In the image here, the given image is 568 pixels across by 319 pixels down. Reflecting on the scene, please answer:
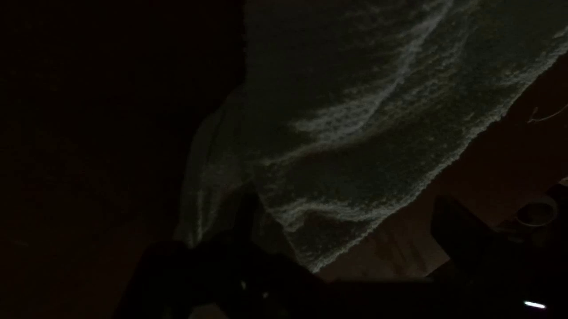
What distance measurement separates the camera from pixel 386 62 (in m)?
0.110

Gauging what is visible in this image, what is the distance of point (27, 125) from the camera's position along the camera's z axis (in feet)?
0.374

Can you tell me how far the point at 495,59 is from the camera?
5.66 inches

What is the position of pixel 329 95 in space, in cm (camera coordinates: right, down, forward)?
(1.5, -2.3, 11.4)

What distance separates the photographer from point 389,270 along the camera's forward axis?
0.268 meters

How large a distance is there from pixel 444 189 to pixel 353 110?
160mm

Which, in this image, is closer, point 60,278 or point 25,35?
point 25,35

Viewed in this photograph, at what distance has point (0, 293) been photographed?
142 mm

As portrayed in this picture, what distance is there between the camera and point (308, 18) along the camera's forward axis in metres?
0.108

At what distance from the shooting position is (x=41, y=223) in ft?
0.437

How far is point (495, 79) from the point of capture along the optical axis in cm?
14.6

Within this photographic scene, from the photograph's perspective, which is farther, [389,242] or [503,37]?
[389,242]

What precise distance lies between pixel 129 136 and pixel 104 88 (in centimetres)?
2.1

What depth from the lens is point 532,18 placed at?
0.456ft

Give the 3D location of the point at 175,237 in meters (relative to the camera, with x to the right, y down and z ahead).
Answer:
(-0.053, 0.037, 0.157)

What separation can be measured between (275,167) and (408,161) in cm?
6.4

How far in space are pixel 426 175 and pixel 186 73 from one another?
0.117m

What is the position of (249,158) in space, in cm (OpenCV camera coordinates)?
(-1.4, -0.1, 12.8)

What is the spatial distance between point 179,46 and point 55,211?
0.084 m

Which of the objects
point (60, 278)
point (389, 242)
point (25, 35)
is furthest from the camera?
point (389, 242)

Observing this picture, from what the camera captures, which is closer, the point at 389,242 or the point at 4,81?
the point at 4,81

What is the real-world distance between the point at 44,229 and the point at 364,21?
0.488ft

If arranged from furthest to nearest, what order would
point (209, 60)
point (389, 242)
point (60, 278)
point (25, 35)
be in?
point (389, 242) > point (60, 278) > point (209, 60) > point (25, 35)
